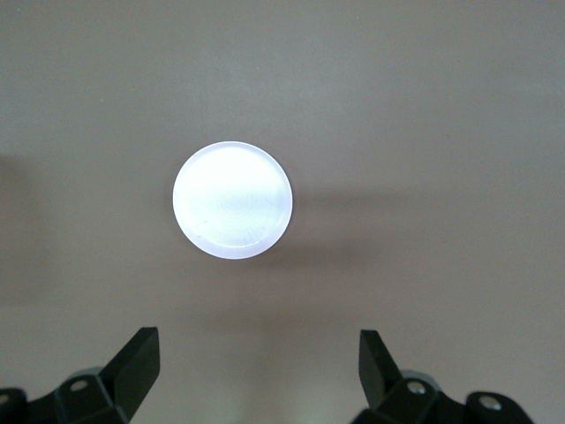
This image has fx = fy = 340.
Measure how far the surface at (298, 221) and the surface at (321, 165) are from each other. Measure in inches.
3.8
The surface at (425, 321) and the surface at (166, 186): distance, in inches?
19.3
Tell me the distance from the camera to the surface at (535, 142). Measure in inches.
20.6
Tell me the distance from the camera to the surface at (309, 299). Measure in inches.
22.8
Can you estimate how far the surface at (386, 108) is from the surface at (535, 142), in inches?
9.4
